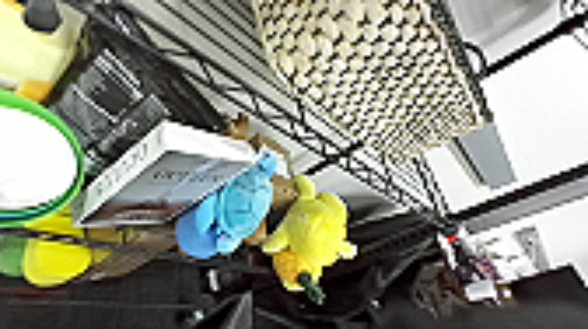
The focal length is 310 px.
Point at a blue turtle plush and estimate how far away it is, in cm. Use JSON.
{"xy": [211, 229], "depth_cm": 63.7}
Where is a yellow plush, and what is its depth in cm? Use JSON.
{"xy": [306, 243], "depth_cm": 78.0}
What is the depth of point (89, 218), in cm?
50.5
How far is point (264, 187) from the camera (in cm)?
65.3
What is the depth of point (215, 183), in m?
0.55
